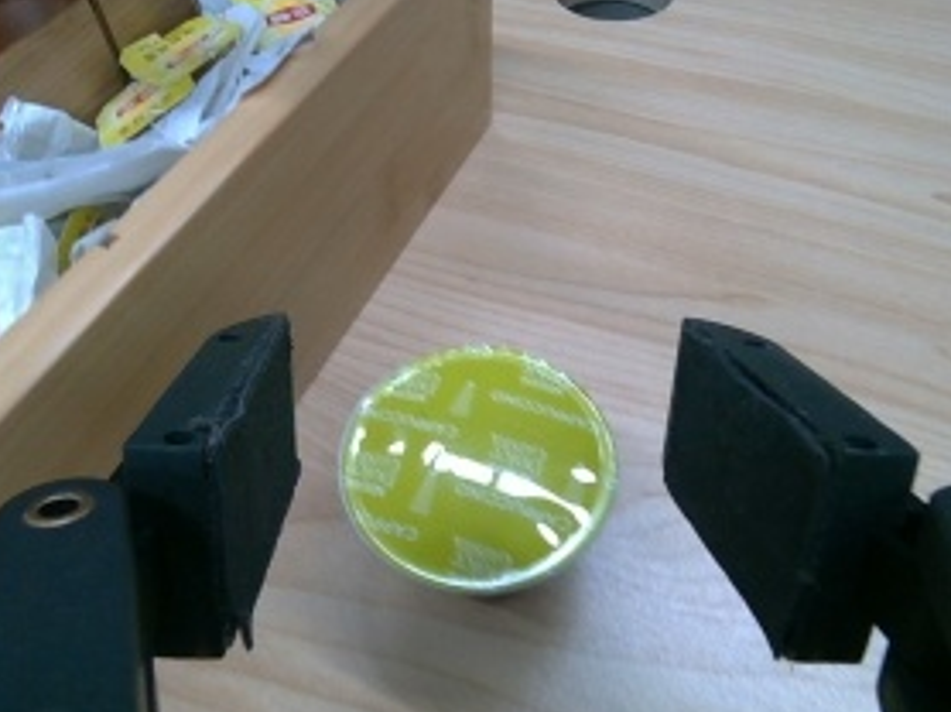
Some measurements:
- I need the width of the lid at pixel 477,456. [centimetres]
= 5.2
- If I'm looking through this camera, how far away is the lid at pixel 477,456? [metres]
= 0.143
